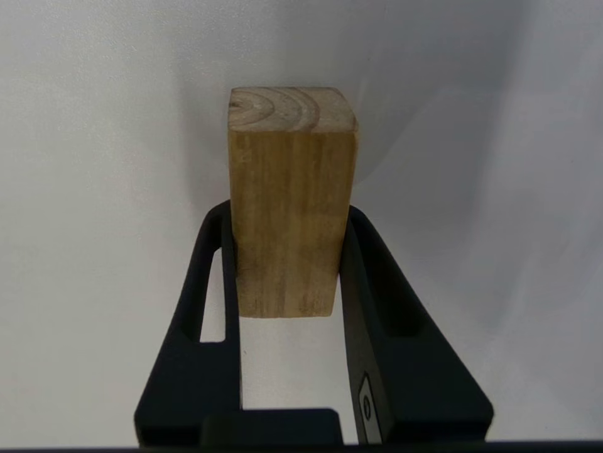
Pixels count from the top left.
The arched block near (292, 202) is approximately 3 centimeters in width.
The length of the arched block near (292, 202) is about 6 centimeters.
